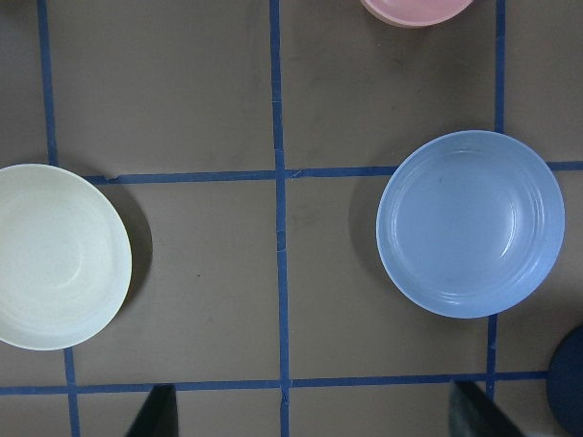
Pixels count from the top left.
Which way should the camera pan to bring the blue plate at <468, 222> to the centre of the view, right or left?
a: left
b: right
b
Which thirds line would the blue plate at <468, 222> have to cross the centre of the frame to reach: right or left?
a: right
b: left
b
